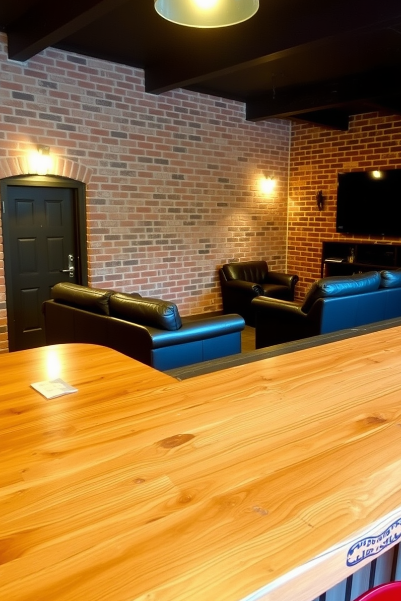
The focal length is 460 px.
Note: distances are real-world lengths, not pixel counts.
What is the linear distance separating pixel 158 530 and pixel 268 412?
0.44 metres

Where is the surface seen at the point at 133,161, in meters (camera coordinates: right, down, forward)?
(-0.73, -1.52, 5.00)

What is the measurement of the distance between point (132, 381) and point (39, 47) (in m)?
3.44

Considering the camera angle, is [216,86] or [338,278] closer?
[338,278]

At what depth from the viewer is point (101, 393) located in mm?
1184

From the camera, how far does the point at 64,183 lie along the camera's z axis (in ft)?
14.9

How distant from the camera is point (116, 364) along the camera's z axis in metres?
1.42

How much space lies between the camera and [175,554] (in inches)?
23.9

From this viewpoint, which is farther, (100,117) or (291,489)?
(100,117)

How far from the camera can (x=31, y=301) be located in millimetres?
4571

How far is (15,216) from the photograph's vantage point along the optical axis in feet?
14.1

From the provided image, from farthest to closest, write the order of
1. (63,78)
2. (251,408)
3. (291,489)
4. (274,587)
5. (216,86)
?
(216,86) → (63,78) → (251,408) → (291,489) → (274,587)

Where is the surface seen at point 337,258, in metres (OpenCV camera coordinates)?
(1.90, -0.58, 6.34)

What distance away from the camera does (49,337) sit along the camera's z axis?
3.93m

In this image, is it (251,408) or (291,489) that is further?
(251,408)

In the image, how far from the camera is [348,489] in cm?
74

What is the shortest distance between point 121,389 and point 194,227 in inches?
182

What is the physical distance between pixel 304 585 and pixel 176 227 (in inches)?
200

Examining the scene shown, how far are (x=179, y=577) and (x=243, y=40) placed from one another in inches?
160

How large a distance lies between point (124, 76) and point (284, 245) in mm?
3462

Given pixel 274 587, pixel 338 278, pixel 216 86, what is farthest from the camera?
pixel 216 86

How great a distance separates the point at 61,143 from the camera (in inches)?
175

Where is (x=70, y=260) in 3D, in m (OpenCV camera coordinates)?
(-1.34, -0.42, 4.78)
